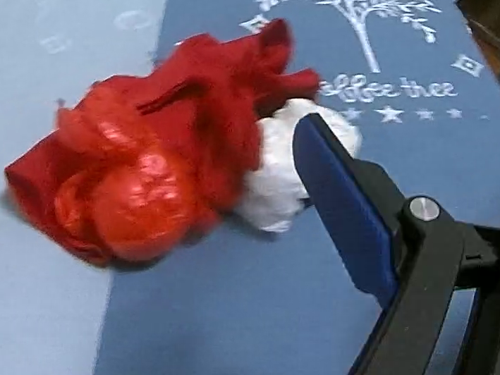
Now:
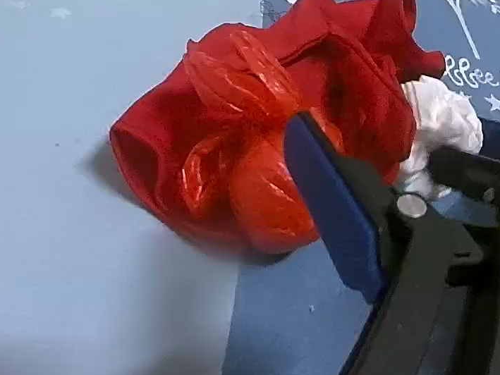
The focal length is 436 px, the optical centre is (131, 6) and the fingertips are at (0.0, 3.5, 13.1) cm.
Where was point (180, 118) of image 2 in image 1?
[59, 159]
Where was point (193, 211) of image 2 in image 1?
[70, 230]
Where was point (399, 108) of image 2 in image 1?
[249, 135]
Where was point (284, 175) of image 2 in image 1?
[132, 198]
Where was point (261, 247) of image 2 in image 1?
[124, 256]
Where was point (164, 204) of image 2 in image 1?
[52, 225]
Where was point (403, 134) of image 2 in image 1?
[244, 160]
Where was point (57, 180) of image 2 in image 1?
out of view
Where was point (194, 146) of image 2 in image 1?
[66, 180]
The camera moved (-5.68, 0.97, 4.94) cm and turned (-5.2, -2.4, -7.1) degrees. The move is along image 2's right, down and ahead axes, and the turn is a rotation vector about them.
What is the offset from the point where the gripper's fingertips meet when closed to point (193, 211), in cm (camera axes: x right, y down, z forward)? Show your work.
Match in image 1: (70, 230)
Lens distortion: too large to triangulate
Depth ≈ 14.8 cm
Right of the camera ≈ 2.3 cm
Down from the camera ≈ 7.7 cm
From the fingertips = (right, down, depth) - fingertips = (2.3, 7.7, 14.8) - (0.0, 3.5, 13.1) = (2.3, 4.2, 1.7) cm
If I closed now, would that point be between the fingertips? no
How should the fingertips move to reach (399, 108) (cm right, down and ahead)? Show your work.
Match in image 1: (249, 135)
Lens distortion: too large to triangulate
Depth ≈ 15.4 cm
Right of the camera ≈ 11.2 cm
Down from the camera ≈ 4.3 cm
From the fingertips = (right, down, depth) - fingertips = (11.2, 4.3, 15.4) - (0.0, 3.5, 13.1) = (11.2, 0.8, 2.3) cm
If I closed now, would that point be between the fingertips? no
